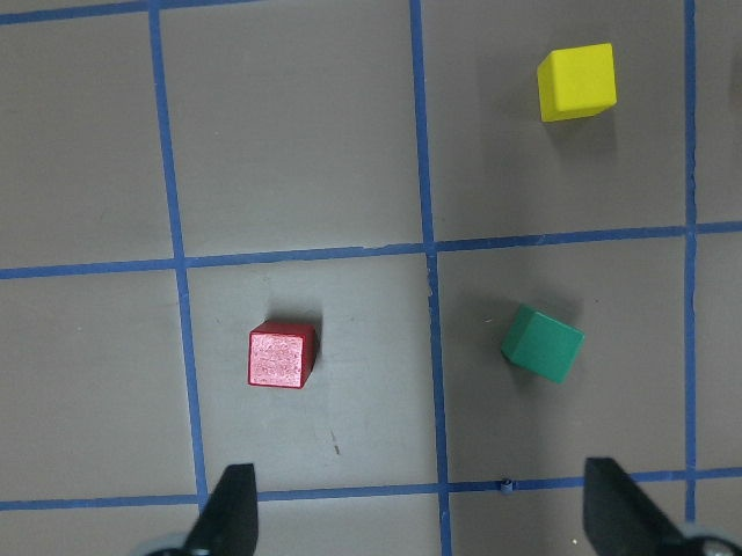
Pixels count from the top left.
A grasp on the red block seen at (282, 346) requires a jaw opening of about 6.1 cm.
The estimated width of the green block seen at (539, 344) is 6.0 cm.
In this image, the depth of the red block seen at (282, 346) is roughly 47.5 cm.
